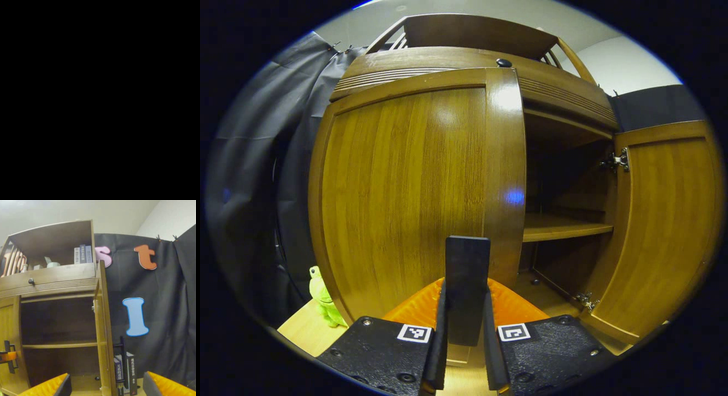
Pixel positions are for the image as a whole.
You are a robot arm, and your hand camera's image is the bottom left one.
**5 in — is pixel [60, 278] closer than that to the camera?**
no

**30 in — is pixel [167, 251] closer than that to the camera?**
yes

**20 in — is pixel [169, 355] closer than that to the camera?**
yes

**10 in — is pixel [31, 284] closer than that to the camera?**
yes

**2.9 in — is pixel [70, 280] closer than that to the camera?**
no

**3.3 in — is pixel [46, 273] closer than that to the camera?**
no

